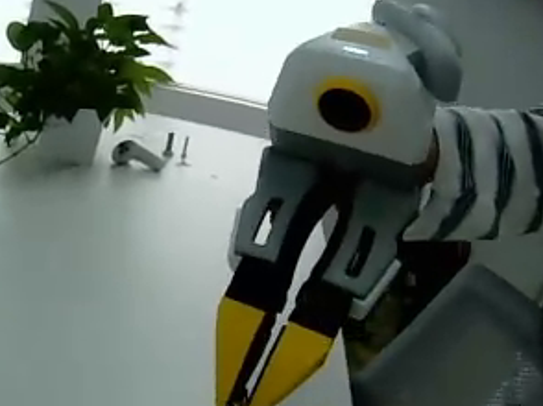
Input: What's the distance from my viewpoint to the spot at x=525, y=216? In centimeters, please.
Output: Depth: 27.8 centimeters.
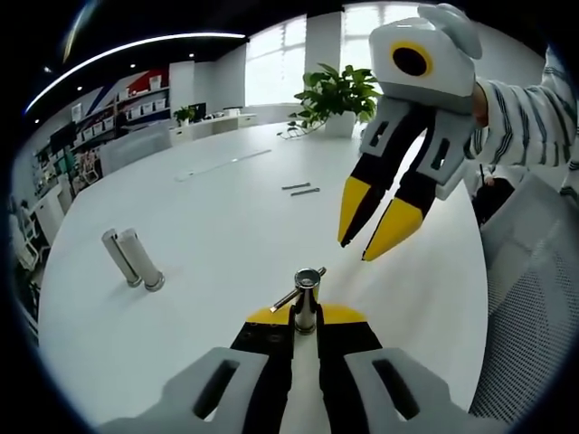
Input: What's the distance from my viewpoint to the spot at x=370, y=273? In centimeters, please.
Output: Depth: 17.8 centimeters.
